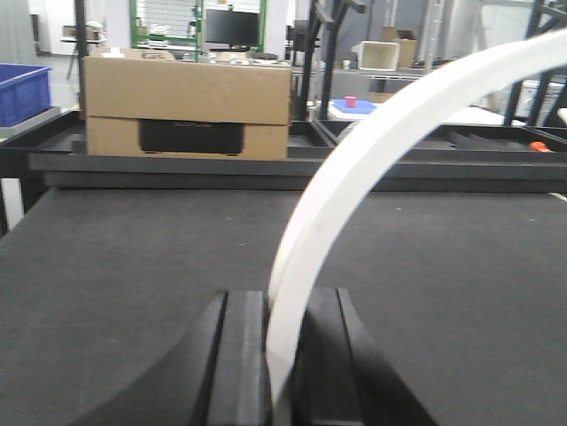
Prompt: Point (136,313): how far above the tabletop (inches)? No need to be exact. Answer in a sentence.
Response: Its height is 0 in.

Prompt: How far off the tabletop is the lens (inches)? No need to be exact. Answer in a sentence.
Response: The camera is at 15 in.

